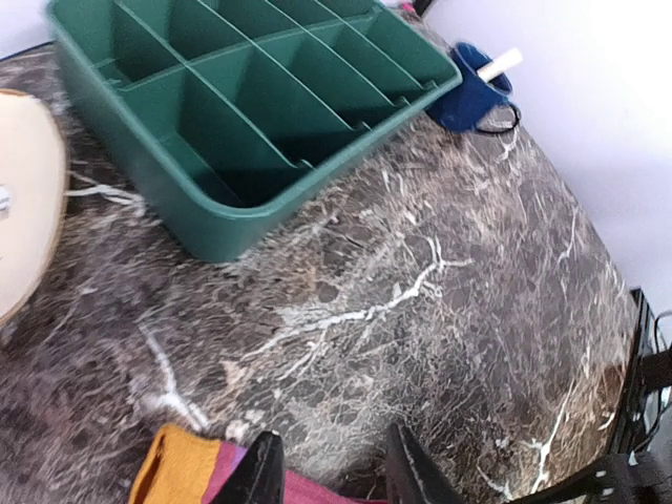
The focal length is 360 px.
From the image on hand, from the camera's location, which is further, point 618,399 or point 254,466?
point 618,399

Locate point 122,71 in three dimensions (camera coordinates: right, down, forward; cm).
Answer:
(-17.3, -15.3, 24.4)

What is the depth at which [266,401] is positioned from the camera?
0.202m

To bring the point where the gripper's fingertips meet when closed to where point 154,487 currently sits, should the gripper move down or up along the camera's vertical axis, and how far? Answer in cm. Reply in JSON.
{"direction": "down", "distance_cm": 6.5}

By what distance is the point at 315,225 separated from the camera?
26.9 centimetres

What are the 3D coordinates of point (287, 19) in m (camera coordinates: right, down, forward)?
(-0.034, -0.200, 0.263)

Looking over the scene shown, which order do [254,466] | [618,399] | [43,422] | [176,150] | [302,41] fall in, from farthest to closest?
[618,399] → [302,41] → [176,150] → [43,422] → [254,466]

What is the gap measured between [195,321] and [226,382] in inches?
1.60

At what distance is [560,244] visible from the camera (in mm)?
422

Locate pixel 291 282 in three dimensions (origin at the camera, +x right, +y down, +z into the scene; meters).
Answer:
(-0.024, 0.020, 0.241)

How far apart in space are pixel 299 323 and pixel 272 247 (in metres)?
0.056

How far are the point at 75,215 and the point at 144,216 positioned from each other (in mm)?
49

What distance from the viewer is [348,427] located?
214 millimetres

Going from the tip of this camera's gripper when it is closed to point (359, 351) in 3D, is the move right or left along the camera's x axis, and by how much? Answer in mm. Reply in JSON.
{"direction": "right", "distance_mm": 20}

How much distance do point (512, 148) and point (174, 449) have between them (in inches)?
21.14

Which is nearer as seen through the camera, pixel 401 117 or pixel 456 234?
pixel 401 117

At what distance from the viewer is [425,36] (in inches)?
21.15

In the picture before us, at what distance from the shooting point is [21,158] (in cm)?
17.5

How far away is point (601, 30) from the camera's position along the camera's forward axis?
0.404 m

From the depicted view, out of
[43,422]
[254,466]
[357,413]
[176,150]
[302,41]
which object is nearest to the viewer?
[254,466]

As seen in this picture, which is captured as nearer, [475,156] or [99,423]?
[99,423]

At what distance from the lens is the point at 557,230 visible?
17.01 inches

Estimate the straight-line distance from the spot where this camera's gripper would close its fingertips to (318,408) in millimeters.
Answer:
131

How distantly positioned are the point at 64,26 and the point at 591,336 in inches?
25.12

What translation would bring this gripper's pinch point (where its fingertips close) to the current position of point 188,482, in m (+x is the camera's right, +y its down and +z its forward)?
(-0.075, 0.068, 0.062)

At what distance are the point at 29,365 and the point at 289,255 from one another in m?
0.185

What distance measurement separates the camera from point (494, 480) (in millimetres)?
238
